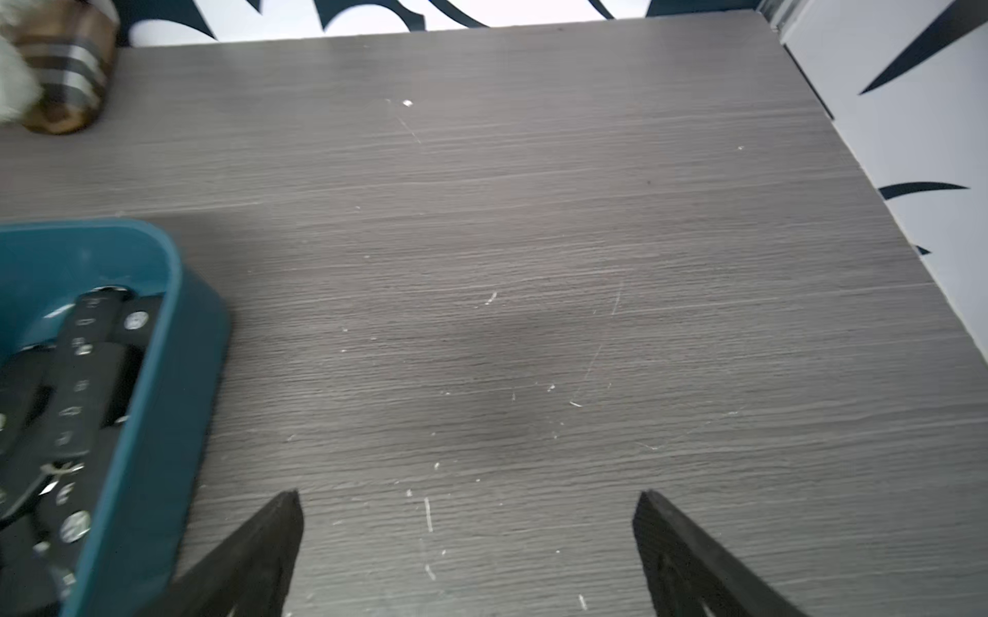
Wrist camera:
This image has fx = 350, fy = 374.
> How much further along its pointing direction must the tool tip go to reach the level of the black VW key at x=87, y=403?
9.7 centimetres
> State the lateral offset of the black VW key at x=87, y=403 with respect to the gripper tips.
23.7 centimetres to the left
